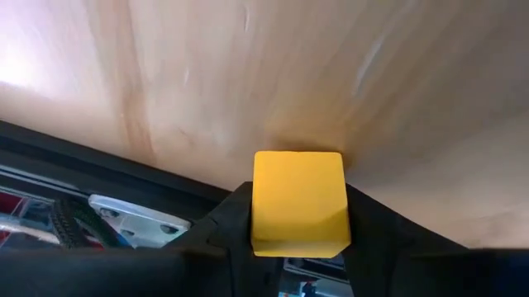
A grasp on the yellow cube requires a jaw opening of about 30 millimetres.
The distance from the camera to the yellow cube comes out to 82 millimetres.
